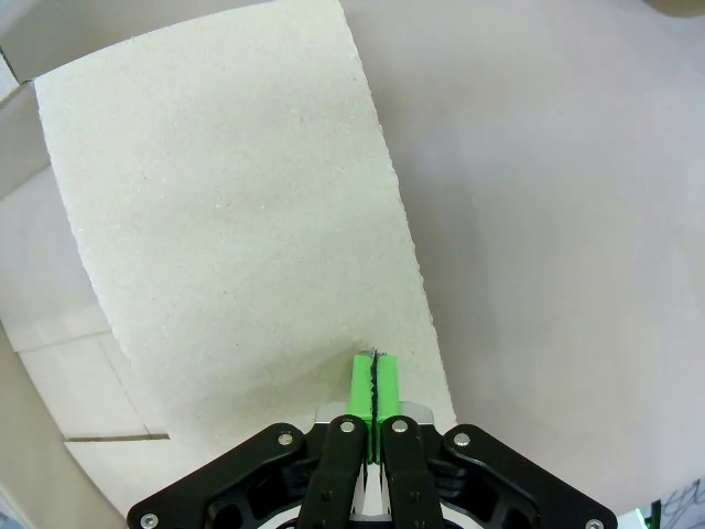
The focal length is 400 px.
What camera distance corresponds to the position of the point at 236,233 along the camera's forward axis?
0.133 m

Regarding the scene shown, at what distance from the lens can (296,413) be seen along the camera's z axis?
0.157 meters

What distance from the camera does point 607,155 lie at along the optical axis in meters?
0.189

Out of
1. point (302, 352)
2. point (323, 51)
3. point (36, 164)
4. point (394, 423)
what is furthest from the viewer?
point (36, 164)

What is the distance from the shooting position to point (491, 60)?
181 mm

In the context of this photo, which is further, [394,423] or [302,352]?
[302,352]

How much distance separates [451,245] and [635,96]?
148 millimetres

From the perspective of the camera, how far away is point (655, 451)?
25.1cm

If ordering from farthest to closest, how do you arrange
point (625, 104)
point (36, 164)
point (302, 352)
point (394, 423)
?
point (36, 164) → point (625, 104) → point (302, 352) → point (394, 423)

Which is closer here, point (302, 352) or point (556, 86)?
point (302, 352)

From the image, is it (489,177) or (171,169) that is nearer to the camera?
(171,169)

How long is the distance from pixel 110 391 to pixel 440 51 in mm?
327

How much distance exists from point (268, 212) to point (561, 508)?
0.122m

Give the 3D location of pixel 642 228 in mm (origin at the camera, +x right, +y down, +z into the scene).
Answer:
(178, -27, 200)

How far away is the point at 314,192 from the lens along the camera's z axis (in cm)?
13.4

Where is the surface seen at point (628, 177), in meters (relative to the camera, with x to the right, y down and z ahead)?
(0.162, -0.056, 0.192)

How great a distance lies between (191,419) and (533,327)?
0.636 ft

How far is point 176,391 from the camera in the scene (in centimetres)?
14.3

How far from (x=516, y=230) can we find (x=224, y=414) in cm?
17.4

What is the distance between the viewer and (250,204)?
5.14 inches

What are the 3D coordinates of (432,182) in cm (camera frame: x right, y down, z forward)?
(4.1, -4.8, 20.3)

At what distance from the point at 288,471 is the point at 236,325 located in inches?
2.49

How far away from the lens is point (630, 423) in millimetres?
243
